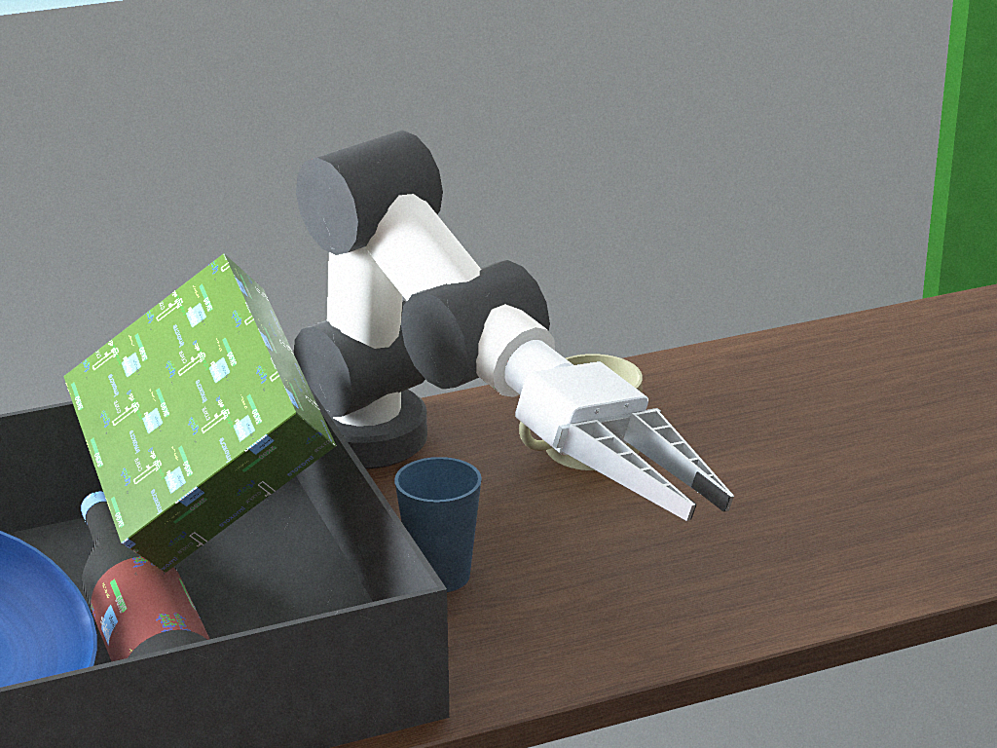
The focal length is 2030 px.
point [54, 639] camera depth:
1.6 metres
measured depth of the box at [196, 414]:
1.6 metres
the cup at [441, 513] depth (from camera):
1.7 metres
deeper object, point [829, 191] vs point [469, 550]:
point [829, 191]
